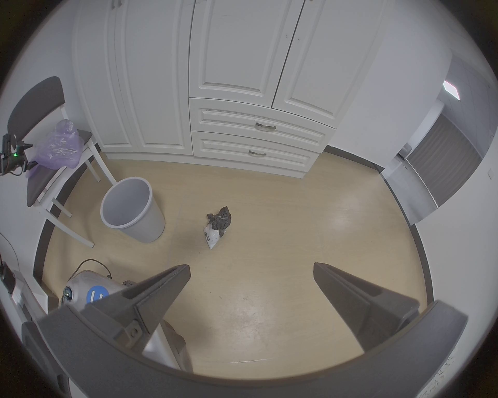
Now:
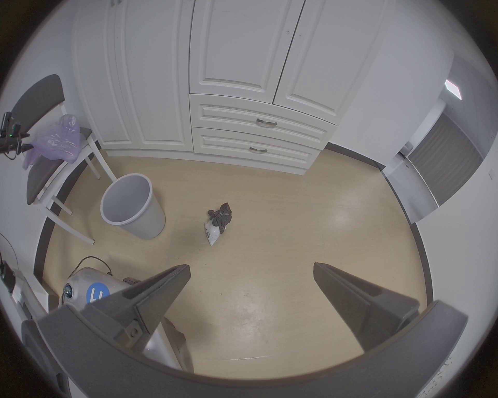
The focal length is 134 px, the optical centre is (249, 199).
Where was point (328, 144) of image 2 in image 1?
[327, 147]
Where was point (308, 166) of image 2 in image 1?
[307, 169]
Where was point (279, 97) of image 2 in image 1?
[277, 101]
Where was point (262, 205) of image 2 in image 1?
[261, 208]
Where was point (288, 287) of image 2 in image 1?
[288, 290]
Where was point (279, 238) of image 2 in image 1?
[278, 241]
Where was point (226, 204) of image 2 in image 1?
[226, 208]
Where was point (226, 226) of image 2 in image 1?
[226, 230]
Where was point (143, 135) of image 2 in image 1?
[143, 139]
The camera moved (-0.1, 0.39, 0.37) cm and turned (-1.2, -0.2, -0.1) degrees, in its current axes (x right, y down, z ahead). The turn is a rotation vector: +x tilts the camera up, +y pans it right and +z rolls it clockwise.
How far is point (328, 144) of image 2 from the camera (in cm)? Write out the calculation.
Match in image 1: (327, 147)
Lens distortion: too large to triangulate
Depth by eye ~ 133.2 cm
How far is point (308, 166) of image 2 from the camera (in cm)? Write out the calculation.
Match in image 1: (307, 169)
Lens distortion: small
Corrected for the turn = (307, 169) rotated by (1.2, 0.2, 0.1) degrees = (308, 166)
Parallax in x = 308 - 308 = 0 px, too small to triangulate
Depth by eye ~ 90.3 cm
